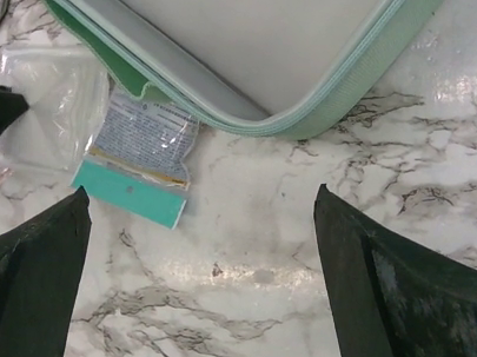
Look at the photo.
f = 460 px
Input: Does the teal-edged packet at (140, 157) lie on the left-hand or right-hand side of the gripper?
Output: left
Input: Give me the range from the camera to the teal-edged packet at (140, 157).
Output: roughly 28.7cm
